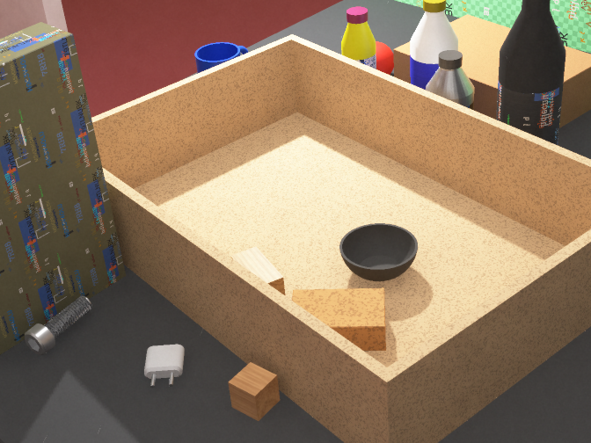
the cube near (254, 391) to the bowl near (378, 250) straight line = 28cm.
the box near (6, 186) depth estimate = 98cm.
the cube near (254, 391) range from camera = 93cm.
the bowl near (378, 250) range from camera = 114cm.
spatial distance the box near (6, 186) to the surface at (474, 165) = 56cm.
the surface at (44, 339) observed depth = 103cm.
